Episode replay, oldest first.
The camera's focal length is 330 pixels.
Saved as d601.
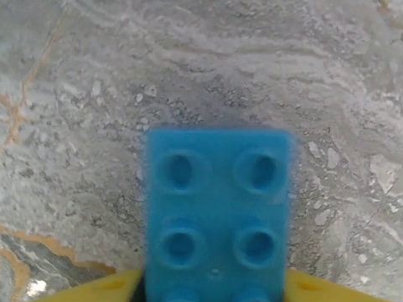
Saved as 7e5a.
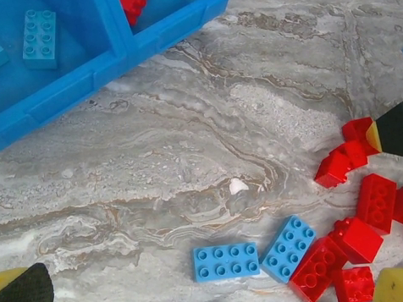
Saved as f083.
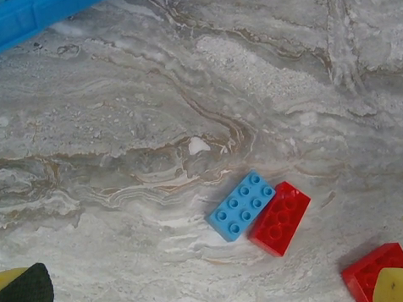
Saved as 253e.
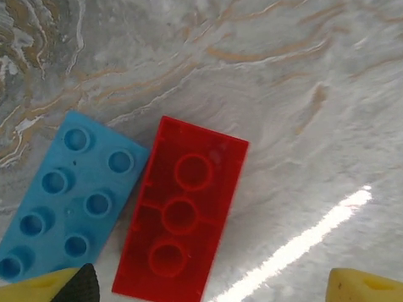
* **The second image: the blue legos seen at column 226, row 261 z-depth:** 32cm
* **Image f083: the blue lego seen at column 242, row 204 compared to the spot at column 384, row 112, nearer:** the blue lego seen at column 242, row 204
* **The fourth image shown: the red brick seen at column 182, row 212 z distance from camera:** 12cm
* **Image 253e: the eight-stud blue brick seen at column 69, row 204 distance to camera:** 11cm
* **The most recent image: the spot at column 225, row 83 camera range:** 14cm
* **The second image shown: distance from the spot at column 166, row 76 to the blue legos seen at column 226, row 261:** 22cm
